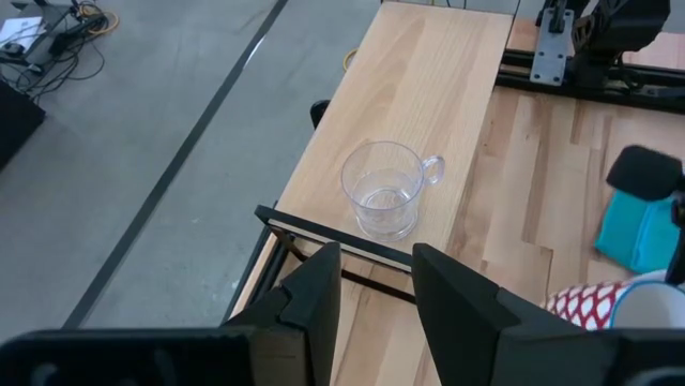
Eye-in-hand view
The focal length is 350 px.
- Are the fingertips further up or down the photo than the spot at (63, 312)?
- In the photo, the fingertips appear further up.
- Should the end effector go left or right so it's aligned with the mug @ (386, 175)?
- Looks like right.
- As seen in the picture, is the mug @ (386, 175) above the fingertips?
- Yes.
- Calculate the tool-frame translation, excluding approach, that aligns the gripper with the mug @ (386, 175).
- Go 37 mm to the right and 58 mm down.
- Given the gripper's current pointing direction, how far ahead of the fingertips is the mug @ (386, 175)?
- Roughly 288 mm ahead of the tips.
